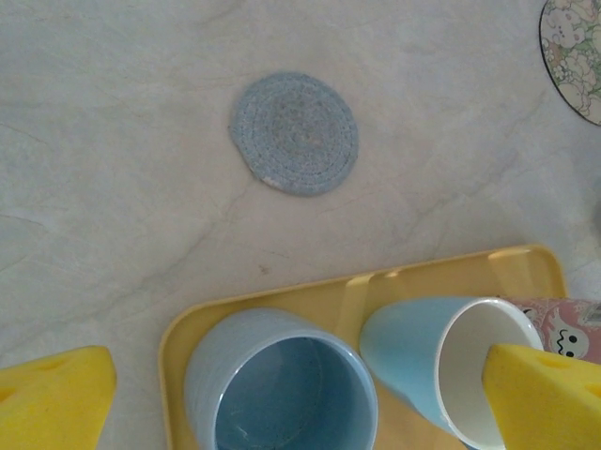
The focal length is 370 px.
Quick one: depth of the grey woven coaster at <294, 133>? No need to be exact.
30 cm

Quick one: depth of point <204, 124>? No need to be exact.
28 cm

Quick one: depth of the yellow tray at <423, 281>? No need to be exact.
32 cm

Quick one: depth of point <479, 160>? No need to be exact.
37 cm

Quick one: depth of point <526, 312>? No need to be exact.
28 cm

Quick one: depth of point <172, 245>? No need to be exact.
26 cm

